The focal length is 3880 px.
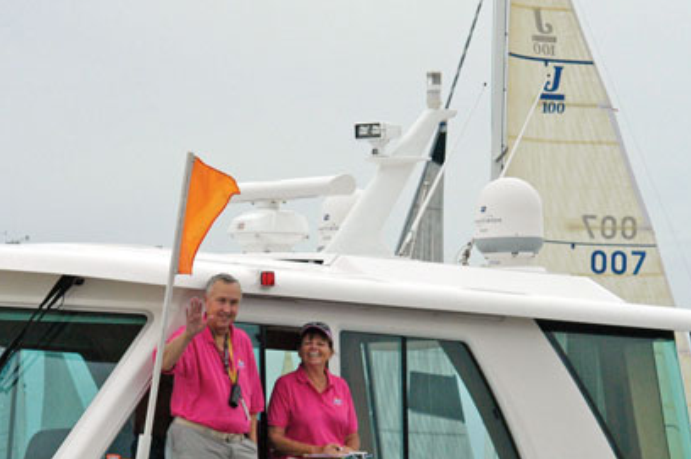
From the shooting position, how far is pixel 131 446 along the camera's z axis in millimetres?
14929

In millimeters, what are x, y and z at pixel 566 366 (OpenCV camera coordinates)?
(971, 603, 17042)

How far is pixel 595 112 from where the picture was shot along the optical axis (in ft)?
121

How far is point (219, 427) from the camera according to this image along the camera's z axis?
1472cm

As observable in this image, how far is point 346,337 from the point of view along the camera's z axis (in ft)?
52.4

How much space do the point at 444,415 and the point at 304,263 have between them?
3.84ft

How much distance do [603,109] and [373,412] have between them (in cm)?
2109

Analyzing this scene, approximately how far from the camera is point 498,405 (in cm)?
1663

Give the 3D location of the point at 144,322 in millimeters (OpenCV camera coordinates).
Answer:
(-791, 367, 15262)

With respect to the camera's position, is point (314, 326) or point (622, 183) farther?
point (622, 183)

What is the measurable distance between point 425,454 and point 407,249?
5986 mm

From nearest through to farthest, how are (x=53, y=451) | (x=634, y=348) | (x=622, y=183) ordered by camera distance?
(x=53, y=451), (x=634, y=348), (x=622, y=183)

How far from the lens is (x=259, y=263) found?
1609 centimetres

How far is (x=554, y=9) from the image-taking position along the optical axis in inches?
1471

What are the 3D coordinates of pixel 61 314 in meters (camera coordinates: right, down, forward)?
(-1.13, 0.34, 15.43)

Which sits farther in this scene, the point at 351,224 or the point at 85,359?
the point at 351,224

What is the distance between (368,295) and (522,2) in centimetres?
2147

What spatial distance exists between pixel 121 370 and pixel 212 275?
0.52 m

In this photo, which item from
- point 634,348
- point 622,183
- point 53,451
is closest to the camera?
point 53,451

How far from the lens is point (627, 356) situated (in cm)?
1747

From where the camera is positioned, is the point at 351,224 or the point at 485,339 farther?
the point at 351,224

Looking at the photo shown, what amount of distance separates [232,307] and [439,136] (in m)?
7.21

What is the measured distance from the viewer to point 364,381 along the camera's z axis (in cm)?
1606
